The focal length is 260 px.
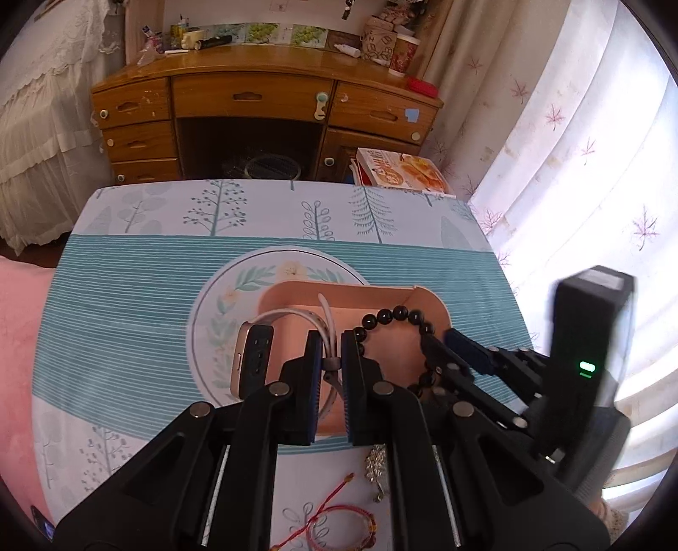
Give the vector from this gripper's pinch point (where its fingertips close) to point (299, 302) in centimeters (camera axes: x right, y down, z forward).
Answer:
(-3.0, -0.1, 10.9)

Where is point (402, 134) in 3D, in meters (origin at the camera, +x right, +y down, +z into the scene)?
(0.225, -0.419, 0.738)

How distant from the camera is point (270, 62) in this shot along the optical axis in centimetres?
57.3

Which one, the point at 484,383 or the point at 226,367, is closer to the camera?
the point at 226,367

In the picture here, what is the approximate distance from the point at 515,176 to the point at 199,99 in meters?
0.86

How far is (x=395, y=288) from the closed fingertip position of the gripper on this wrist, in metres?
0.12

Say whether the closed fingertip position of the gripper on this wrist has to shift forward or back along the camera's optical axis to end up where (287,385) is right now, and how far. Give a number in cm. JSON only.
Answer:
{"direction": "back", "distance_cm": 5.2}

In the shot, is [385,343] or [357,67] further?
[357,67]

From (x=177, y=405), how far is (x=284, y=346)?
11.4 centimetres

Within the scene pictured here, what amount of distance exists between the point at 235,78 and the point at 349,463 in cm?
83.6

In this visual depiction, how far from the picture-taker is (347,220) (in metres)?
0.33

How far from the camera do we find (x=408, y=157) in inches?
26.08

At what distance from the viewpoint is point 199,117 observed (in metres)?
0.63

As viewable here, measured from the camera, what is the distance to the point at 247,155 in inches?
31.79

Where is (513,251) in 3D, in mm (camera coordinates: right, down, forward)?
(389, -31, 462)

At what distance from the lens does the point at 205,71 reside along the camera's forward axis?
51.3cm

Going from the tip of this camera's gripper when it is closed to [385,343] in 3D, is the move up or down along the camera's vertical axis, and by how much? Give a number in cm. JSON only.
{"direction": "down", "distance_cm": 4.0}

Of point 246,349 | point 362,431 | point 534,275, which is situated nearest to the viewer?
point 362,431

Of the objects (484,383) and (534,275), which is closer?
(484,383)

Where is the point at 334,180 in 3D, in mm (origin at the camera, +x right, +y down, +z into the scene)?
(9, -299, 880)

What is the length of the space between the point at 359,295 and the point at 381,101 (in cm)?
65.8

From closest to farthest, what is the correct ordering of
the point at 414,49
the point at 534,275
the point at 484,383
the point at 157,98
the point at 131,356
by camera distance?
the point at 131,356, the point at 484,383, the point at 534,275, the point at 157,98, the point at 414,49

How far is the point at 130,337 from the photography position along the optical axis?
19.0cm

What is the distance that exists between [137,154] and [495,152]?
1.12 meters

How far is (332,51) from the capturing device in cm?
84.8

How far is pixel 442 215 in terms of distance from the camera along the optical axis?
38.5 centimetres

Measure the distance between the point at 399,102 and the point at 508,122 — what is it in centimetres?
32.4
